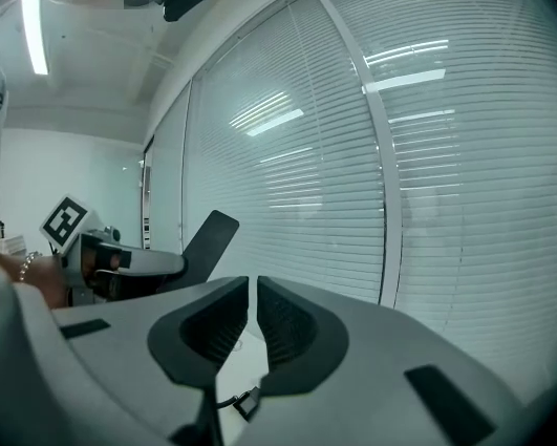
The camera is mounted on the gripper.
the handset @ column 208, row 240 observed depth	20 centimeters.
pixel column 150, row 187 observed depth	145 centimeters.
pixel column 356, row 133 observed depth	37 centimeters.
